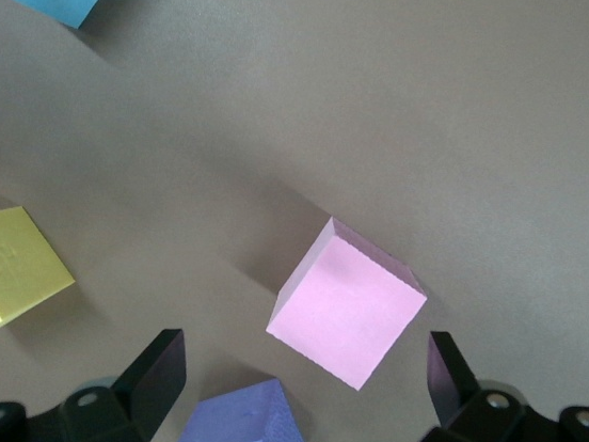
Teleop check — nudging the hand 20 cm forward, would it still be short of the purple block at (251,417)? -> No
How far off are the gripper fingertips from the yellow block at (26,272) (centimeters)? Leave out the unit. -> 19.0
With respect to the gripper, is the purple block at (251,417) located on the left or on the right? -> left
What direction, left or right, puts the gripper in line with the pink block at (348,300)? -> right
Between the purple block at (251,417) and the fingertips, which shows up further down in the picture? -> The purple block at (251,417)
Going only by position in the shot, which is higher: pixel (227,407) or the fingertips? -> The fingertips
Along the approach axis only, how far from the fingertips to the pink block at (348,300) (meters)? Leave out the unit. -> 0.050
